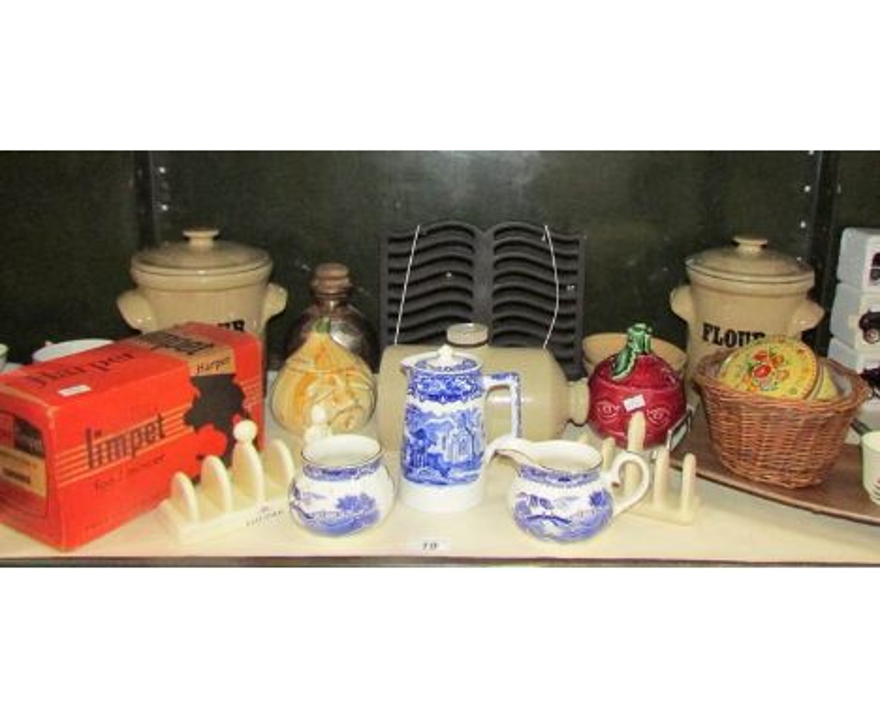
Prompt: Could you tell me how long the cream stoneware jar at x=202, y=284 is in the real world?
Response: Based on the photo, the length of the cream stoneware jar at x=202, y=284 is estimated at 23 cm.

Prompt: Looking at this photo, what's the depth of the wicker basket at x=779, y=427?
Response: Seen from the camera, the wicker basket at x=779, y=427 lies at a depth of 182 cm.

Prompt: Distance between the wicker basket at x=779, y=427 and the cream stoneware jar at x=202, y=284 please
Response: In the real scene, the wicker basket at x=779, y=427 and the cream stoneware jar at x=202, y=284 are separated by 81 cm, point to point.

